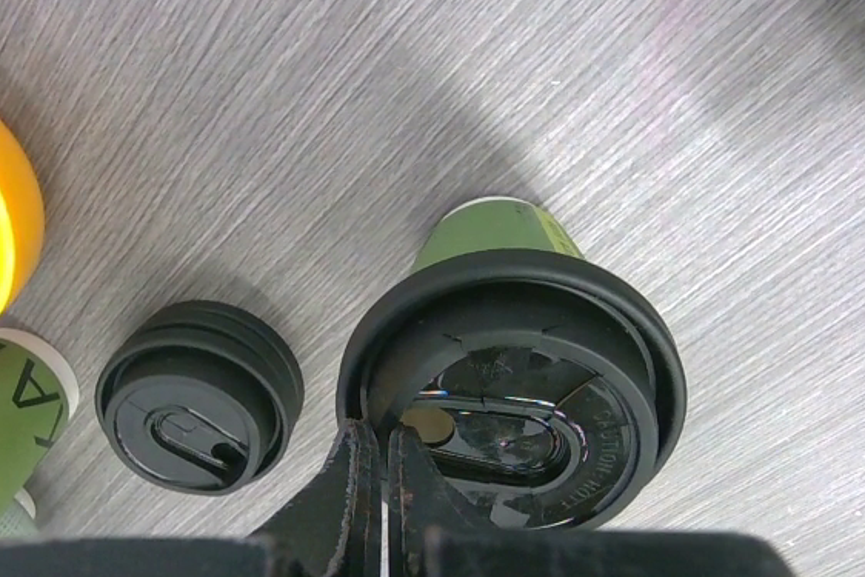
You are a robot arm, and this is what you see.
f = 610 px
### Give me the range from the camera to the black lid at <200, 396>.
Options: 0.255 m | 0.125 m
0.255 m

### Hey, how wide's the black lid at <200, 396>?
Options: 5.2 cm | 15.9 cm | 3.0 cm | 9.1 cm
9.1 cm

